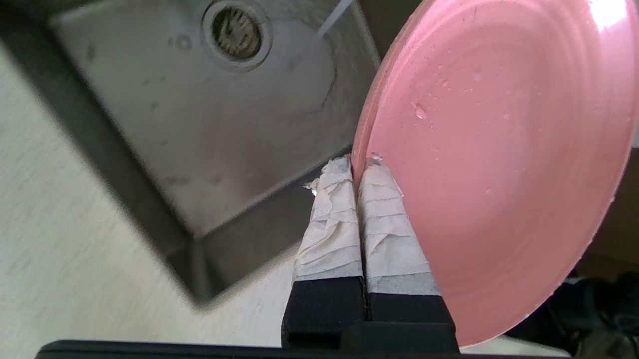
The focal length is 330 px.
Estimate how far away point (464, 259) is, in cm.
19.4
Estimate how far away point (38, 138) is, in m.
0.285
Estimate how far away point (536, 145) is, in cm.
19.9
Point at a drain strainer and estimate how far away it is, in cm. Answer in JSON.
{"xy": [236, 29], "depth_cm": 55.3}
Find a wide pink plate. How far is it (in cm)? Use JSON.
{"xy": [497, 121], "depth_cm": 18.2}
